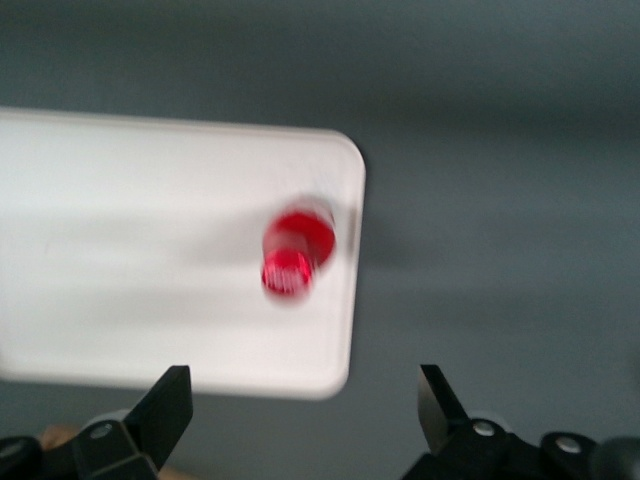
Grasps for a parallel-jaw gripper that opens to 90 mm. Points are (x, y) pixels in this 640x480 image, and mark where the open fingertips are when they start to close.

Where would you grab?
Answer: [[247, 241], [333, 260]]

